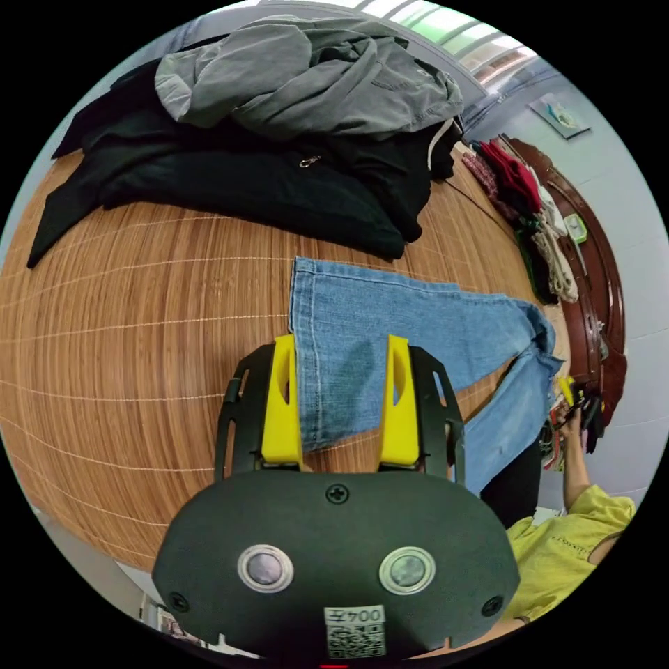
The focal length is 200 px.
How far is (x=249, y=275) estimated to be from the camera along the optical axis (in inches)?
6.28

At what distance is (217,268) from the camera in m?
0.148

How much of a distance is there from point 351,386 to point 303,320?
72mm

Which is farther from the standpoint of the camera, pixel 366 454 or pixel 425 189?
pixel 425 189

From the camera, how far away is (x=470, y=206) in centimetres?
40.6

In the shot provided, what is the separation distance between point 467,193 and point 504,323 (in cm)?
43.8

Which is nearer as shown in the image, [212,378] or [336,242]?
[212,378]

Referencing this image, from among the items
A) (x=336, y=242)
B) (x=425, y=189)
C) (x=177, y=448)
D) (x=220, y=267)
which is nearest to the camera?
(x=177, y=448)

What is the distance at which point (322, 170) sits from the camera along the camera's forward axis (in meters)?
0.172

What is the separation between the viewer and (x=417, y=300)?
226 millimetres

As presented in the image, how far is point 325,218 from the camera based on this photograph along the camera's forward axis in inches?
6.75

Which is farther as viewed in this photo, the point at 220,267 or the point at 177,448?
the point at 220,267

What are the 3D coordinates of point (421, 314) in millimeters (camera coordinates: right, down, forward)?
(100, -32, 224)

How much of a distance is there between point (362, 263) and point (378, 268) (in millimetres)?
22

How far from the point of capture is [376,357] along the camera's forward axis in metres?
0.190

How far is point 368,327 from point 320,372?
0.215 feet

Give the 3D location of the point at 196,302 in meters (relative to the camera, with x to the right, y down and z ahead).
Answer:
(-0.119, -0.032, 0.138)

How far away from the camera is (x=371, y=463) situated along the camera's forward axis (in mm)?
176

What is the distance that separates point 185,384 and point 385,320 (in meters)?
0.194

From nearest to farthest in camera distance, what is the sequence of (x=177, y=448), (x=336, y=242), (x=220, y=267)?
1. (x=177, y=448)
2. (x=220, y=267)
3. (x=336, y=242)

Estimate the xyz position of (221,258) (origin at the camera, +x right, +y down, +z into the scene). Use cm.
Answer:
(-10.6, -7.5, 15.1)

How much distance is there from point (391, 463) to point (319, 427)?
0.348 ft

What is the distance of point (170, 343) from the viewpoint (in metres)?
0.125
